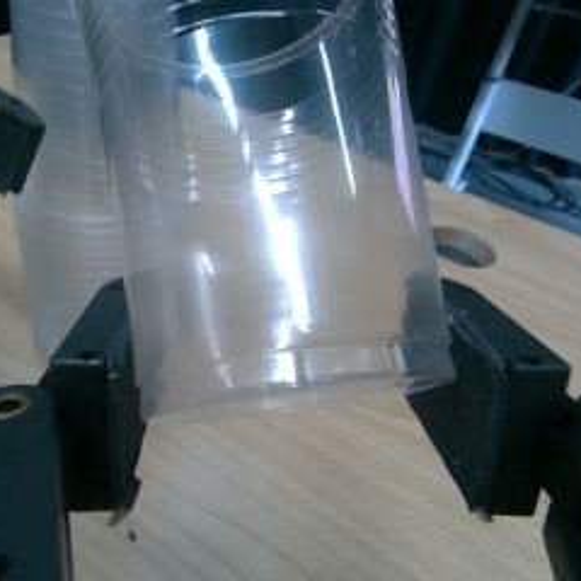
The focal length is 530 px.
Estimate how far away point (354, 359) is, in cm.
6.9
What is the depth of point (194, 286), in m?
0.072
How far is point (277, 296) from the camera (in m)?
0.070
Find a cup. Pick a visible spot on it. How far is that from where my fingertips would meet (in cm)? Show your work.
Where the fingertips would meet: at (270, 320), depth ≈ 11.2 cm
Cup: at (282, 277), depth ≈ 7.0 cm
Forward = object depth - fingertip depth = 7.0 - 11.2 = -4.2 cm
Right of the fingertips ≈ -0.2 cm
Down from the fingertips ≈ -0.8 cm
Straight-line distance = √(forward² + right² + down²) = √((-4.2)² + (-0.2)² + (-0.8)²) = 4.3 cm
